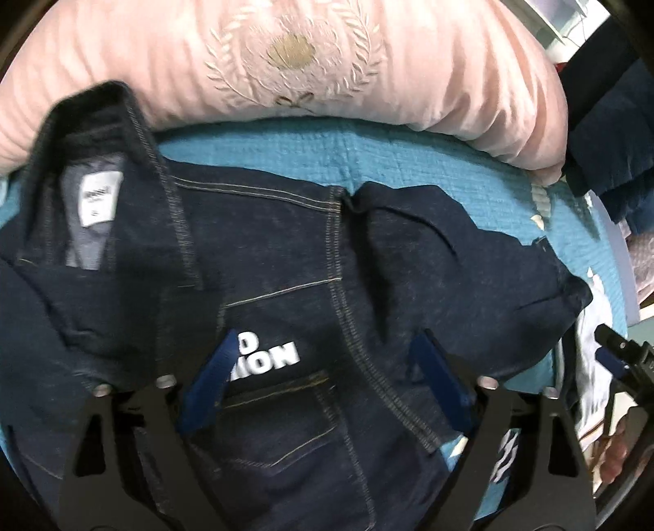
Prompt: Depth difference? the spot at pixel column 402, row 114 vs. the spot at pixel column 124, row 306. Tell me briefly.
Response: by 76 mm

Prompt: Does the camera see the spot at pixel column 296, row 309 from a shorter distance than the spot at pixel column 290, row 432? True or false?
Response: false

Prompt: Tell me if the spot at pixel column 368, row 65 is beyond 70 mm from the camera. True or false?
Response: true

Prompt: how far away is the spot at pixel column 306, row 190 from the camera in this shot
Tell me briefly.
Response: Somewhere near 200 mm.

